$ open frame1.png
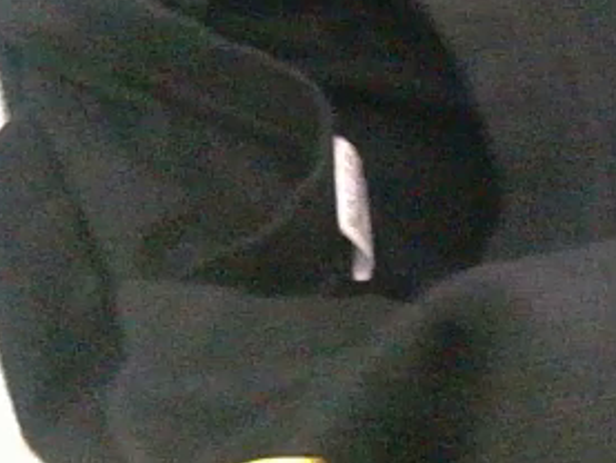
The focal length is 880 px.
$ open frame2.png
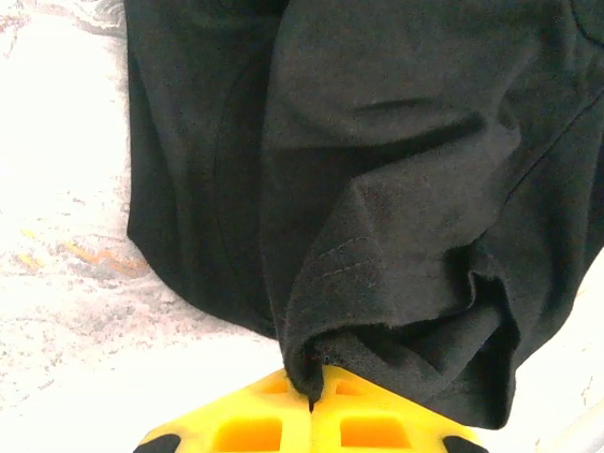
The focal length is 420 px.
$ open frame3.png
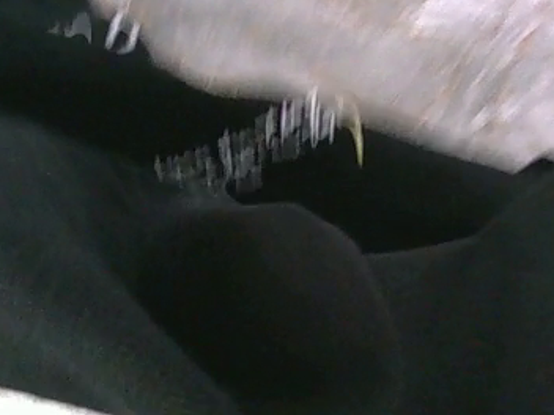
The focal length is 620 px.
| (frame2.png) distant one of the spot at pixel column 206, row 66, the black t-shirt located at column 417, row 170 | spot at pixel column 206, row 66 |
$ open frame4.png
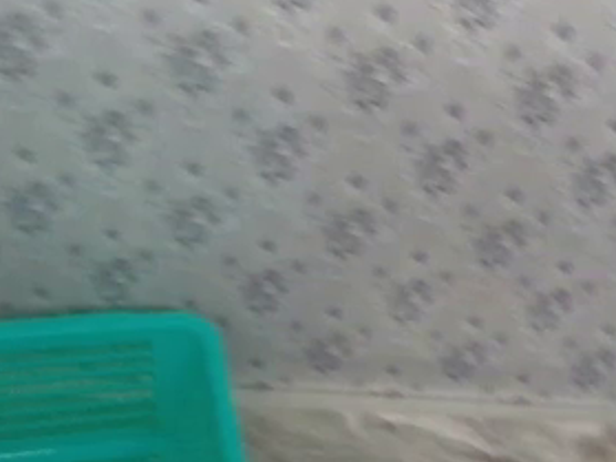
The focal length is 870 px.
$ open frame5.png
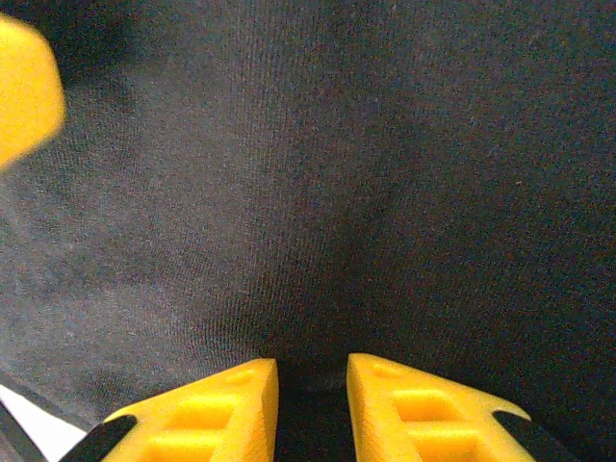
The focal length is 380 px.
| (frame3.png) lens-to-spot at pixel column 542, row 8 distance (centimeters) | 36.0 |
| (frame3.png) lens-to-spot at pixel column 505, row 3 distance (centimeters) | 36.4 |
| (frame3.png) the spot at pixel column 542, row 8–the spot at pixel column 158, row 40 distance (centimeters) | 23.5 |
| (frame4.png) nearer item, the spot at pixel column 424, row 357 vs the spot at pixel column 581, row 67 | spot at pixel column 581, row 67 |
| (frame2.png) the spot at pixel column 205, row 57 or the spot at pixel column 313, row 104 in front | spot at pixel column 313, row 104 |
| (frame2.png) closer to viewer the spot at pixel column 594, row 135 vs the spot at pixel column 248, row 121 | spot at pixel column 248, row 121 |
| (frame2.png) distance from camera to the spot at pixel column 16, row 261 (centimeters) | 14.3 |
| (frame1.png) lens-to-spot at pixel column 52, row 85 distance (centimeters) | 18.9 |
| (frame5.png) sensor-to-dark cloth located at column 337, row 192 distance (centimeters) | 7.6 |
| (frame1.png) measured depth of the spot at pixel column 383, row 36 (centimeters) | 18.6 |
